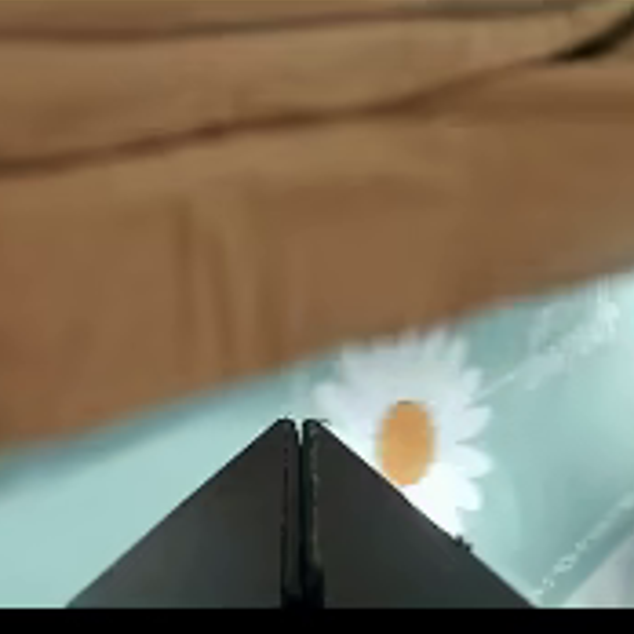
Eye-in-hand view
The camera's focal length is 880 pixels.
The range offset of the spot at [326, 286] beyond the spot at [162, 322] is 5 cm.
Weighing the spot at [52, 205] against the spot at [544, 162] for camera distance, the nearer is the spot at [52, 205].
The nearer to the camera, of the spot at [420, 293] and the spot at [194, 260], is the spot at [194, 260].
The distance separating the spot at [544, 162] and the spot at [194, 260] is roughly 22 cm.
